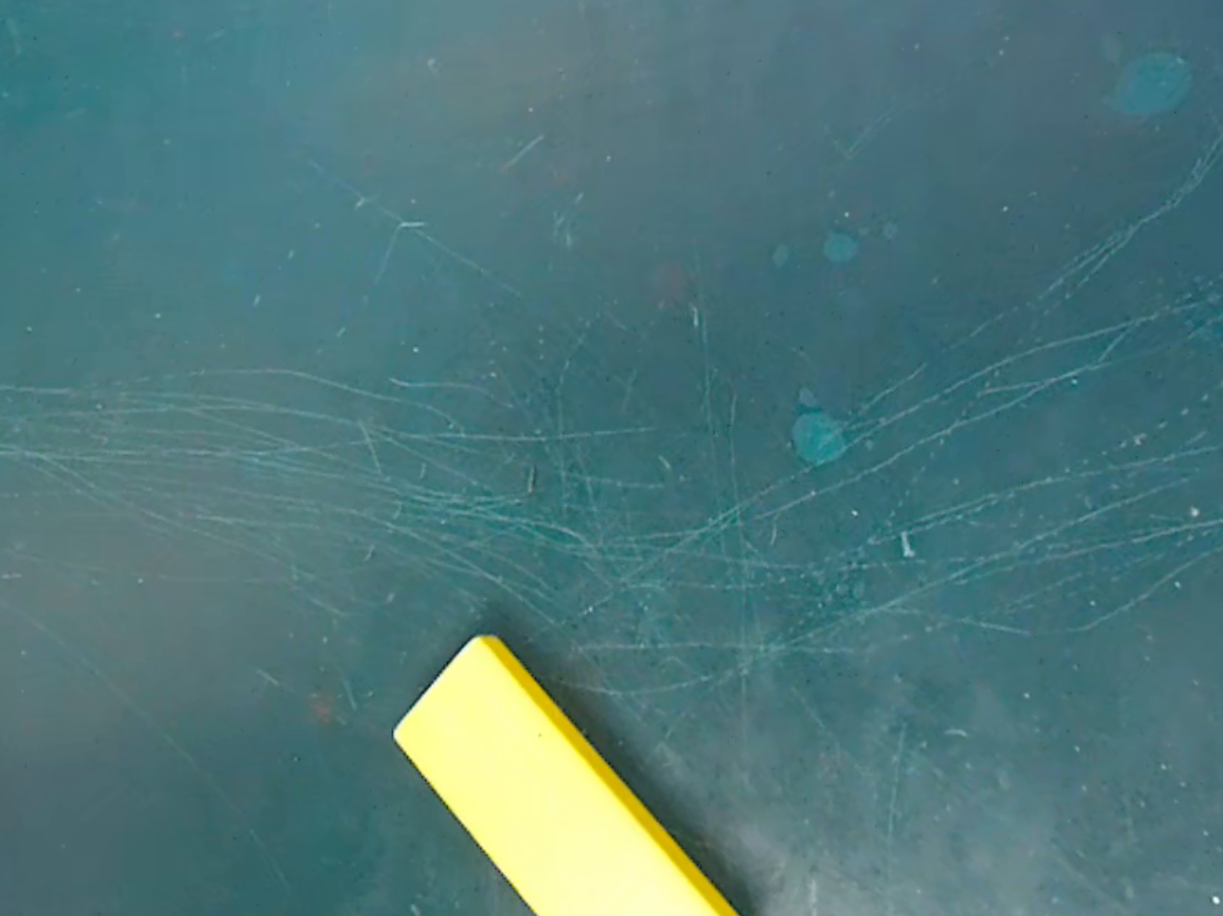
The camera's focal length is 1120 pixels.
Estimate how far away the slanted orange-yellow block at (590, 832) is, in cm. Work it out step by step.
Actual size ≈ 3.3 cm
Opposite edges: (520, 893), (634, 795)
Size in the image = sqrt((634 - 520)^2 + (893 - 795)^2) = 150 px
Distance from the camera = focal length * actual size / size in the image = 1120 * 3.3 / 150 = 24.6 cm
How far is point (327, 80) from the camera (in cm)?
32.8
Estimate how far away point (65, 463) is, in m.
0.32
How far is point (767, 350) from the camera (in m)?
0.29
